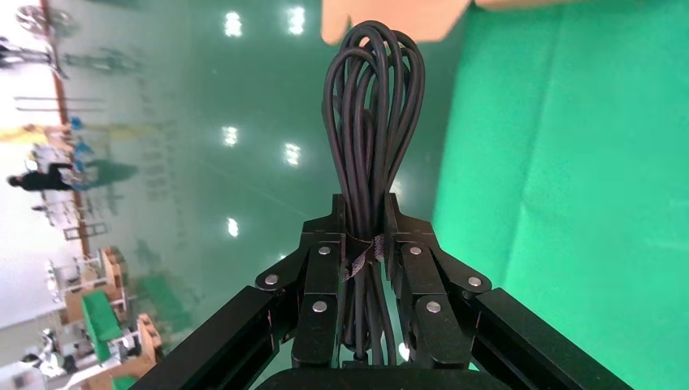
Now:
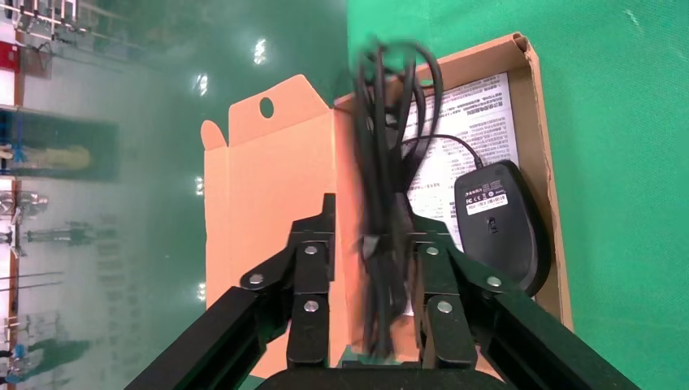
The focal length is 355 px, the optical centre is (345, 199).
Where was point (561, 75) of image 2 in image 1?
out of view
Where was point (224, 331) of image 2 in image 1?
on the gripper
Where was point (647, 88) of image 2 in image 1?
out of view
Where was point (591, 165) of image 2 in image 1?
out of view
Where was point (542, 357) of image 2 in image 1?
on the gripper
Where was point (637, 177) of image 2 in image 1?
out of view
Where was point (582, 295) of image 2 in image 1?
out of view
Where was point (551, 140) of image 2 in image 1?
out of view
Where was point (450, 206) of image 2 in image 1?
out of view
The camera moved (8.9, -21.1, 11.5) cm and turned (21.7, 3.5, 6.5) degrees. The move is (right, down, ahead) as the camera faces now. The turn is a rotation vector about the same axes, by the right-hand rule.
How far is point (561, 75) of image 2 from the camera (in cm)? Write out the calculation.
Match in image 1: out of view, so can't triangulate
Estimated depth ≈ 25.9 cm
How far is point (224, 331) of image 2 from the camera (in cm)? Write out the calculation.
Match in image 1: it moves with the camera, so can't triangulate
Estimated depth ≈ 8.8 cm
